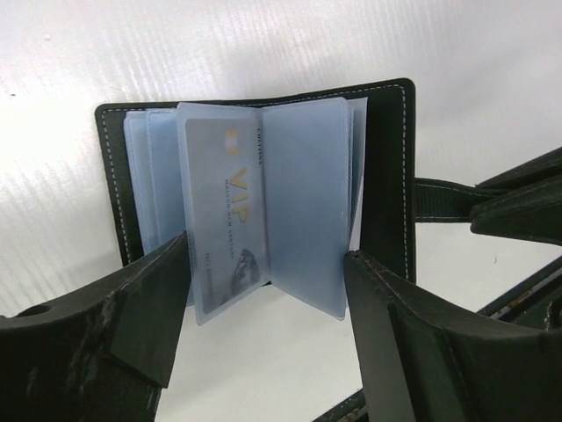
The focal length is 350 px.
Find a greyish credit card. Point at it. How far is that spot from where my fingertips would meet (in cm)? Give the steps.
Where the fingertips would meet: pixel (268, 258), depth ~ 14.9 cm
Greyish credit card: pixel (226, 230), depth ~ 15.6 cm
Forward = object depth - fingertip depth = 15.6 - 14.9 = 0.7 cm
Right of the fingertips ~ -1.9 cm
Down from the fingertips ~ -1.2 cm
Distance = sqrt(forward**2 + right**2 + down**2) = sqrt(0.7**2 + (-1.9)**2 + (-1.2)**2) = 2.4 cm
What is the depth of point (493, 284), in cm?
28.5
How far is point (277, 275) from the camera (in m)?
0.181
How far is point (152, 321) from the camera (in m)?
0.101
